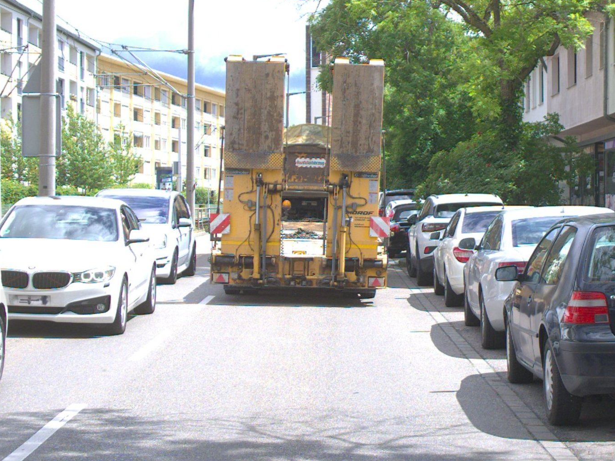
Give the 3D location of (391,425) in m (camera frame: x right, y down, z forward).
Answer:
(0.59, 1.35, 10.81)

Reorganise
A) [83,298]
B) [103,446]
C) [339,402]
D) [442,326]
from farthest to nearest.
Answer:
[442,326]
[83,298]
[339,402]
[103,446]

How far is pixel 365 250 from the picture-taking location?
71.1ft

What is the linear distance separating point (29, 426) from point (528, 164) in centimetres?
2367

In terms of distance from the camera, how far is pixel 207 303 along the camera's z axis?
22.1m

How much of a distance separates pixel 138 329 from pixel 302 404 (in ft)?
18.2

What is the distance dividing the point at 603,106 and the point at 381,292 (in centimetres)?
2307

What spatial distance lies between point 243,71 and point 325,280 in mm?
3115

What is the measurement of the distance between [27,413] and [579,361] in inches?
153

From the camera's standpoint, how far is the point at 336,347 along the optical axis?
1641 cm

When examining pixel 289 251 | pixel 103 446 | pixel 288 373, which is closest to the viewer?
pixel 103 446

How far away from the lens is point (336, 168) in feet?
107

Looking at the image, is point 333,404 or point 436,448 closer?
point 436,448

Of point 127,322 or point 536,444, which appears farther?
point 127,322

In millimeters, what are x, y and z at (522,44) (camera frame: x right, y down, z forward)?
(4761, -4077, 34246)

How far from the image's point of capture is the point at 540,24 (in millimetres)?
34249

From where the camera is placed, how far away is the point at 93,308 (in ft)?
54.0

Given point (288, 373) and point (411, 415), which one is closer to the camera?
point (411, 415)

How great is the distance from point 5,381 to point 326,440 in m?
3.09

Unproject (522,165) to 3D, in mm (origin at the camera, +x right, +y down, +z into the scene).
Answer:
(4685, -1402, 33650)

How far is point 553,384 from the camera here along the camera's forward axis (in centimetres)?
1132

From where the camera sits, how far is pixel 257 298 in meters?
23.4

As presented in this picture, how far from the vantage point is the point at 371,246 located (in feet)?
71.1
